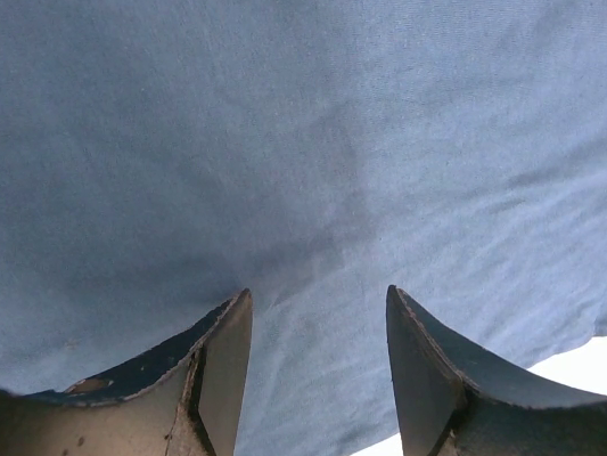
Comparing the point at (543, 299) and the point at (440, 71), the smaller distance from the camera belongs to the point at (440, 71).
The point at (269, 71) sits 0.134 metres from the camera.
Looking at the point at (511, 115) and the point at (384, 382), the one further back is the point at (384, 382).
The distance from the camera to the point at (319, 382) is 0.184 metres.
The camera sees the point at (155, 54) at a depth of 0.122 metres.
